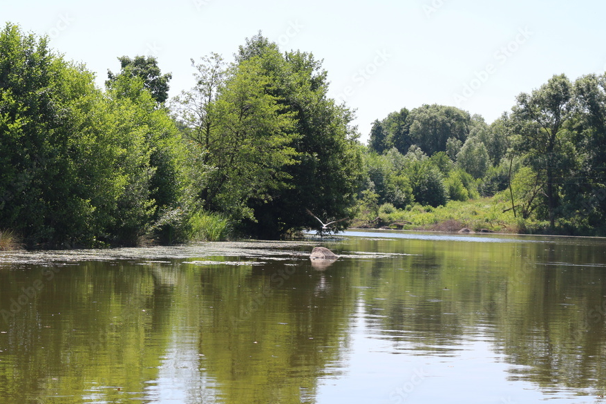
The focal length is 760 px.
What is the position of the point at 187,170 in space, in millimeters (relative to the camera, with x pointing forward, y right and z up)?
(47807, -7252, 1998)

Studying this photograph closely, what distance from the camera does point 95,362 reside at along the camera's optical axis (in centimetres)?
1015

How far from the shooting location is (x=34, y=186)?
33846 mm

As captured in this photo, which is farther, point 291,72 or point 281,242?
point 291,72

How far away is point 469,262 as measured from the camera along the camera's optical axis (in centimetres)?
3613

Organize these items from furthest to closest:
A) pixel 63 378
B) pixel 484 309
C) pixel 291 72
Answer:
1. pixel 291 72
2. pixel 484 309
3. pixel 63 378

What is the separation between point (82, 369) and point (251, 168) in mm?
43697

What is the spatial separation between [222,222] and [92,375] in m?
40.0

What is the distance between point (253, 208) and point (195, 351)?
45467 millimetres

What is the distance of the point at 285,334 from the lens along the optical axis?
13.0 m

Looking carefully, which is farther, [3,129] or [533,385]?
[3,129]

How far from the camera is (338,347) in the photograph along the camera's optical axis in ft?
39.2

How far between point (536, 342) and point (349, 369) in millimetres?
4257

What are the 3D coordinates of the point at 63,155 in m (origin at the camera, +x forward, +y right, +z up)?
(35.34, -11.14, 2.18)

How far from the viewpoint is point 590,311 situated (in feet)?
57.8

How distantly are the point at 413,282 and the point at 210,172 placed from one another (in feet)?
93.2

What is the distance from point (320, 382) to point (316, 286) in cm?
1185

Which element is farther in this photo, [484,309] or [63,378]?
[484,309]

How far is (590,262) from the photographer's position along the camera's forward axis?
3832cm

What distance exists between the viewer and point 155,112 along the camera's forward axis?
48697 mm

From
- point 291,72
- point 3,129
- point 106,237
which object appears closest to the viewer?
point 3,129

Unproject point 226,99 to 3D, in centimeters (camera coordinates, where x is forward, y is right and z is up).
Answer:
(5272, -527, 714)

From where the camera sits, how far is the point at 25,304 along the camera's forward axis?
15.3m
